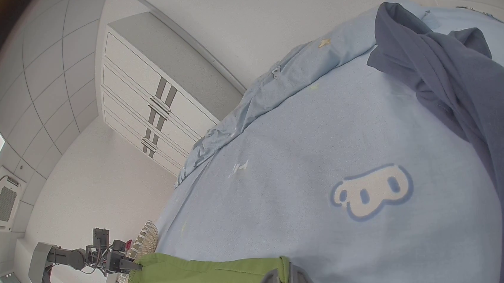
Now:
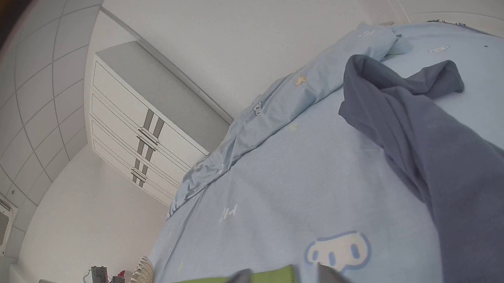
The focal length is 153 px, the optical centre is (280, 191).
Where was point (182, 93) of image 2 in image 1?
[196, 62]
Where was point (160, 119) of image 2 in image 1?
[172, 87]
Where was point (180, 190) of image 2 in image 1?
[190, 157]
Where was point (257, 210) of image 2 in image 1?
[272, 159]
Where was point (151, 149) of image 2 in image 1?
[162, 118]
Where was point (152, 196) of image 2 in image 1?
[161, 166]
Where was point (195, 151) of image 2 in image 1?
[206, 121]
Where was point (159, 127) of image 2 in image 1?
[171, 95]
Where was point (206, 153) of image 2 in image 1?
[218, 122]
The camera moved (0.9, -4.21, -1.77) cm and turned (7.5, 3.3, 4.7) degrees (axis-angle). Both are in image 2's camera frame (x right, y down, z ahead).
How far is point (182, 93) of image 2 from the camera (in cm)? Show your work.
Match in image 1: (196, 62)
Lens distortion: too large to triangulate
Depth by eye: about 112.0 cm
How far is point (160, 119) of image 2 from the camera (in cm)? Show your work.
Match in image 1: (172, 87)
Lens distortion: too large to triangulate
Depth by eye: about 96.2 cm
